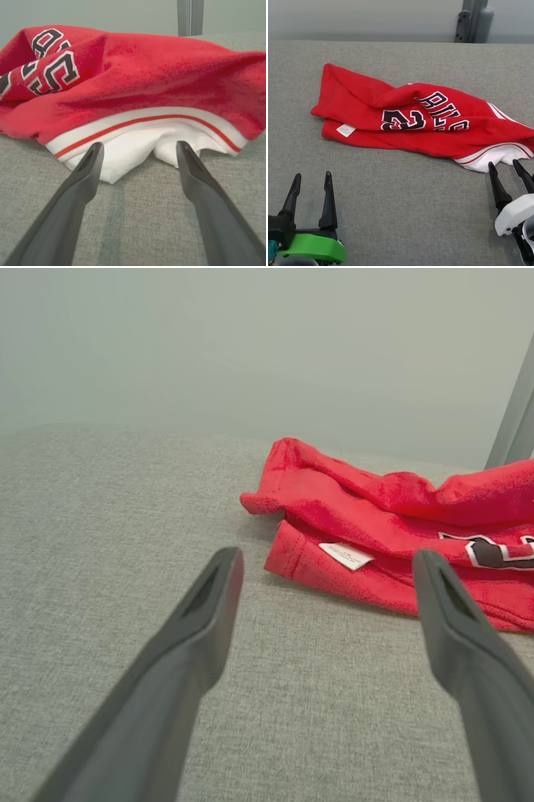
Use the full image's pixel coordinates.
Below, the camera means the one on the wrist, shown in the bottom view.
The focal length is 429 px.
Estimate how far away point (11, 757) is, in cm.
16.8
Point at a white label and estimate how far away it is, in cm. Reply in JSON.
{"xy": [345, 555], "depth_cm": 25.1}
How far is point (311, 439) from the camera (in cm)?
74.8
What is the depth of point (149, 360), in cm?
69.7
